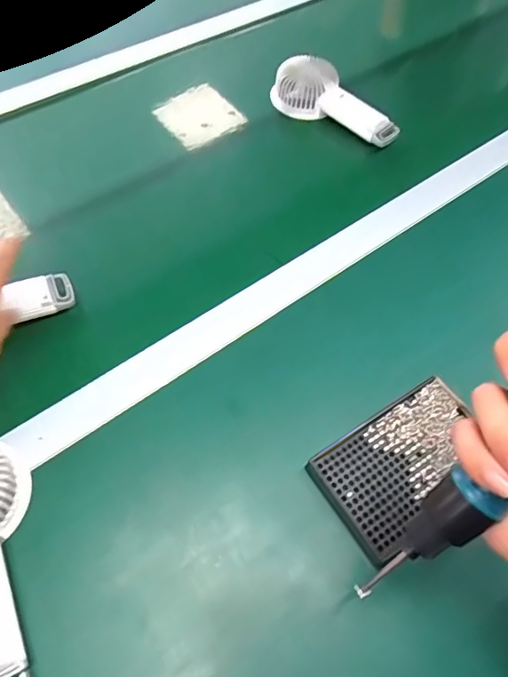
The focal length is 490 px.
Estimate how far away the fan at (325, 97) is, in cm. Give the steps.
Edge pixels: (272, 86), (400, 130)
Physical size ≈ 18.2 cm
Apparent size = √((400 − 272)² + (130 − 86)²) = 135 px
Depth = focal length × physical size ÷ apparent size = 490 × 18.2 ÷ 135 = 66.1 cm
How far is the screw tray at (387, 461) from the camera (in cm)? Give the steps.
Edge pixels: (332, 507), (469, 411)
Physical size ≈ 13.6 cm
Apparent size = √((469 − 332)² + (507 − 411)²) = 167 px
Depth = focal length × physical size ÷ apparent size = 490 × 13.6 ÷ 167 = 39.9 cm
